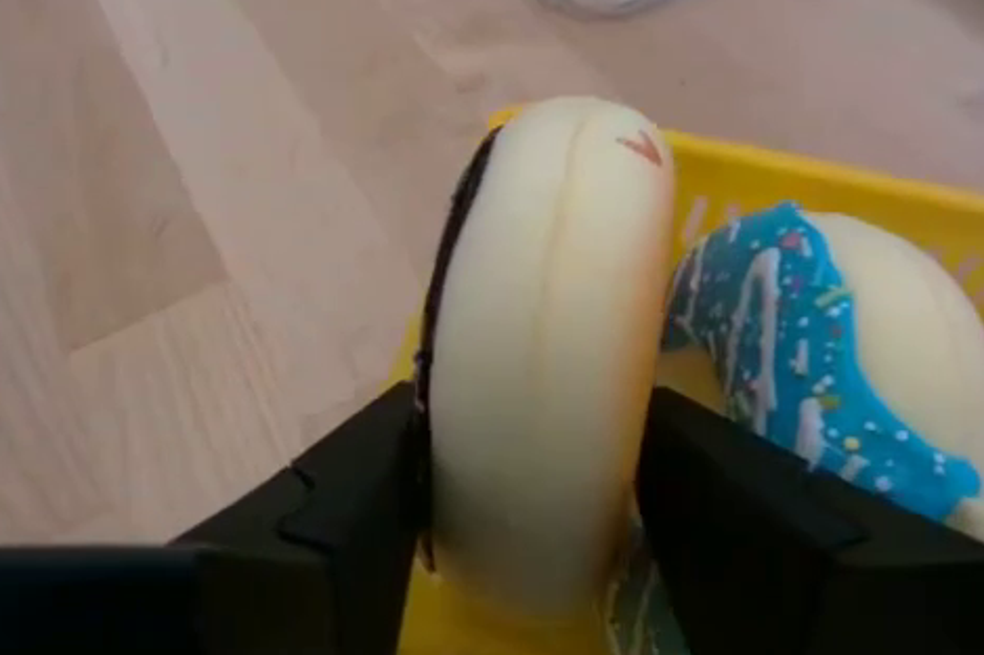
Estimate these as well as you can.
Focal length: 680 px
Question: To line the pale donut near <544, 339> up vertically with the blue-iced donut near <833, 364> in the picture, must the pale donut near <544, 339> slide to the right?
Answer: Yes.

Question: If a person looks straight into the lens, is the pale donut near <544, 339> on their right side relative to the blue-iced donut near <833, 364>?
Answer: Yes.

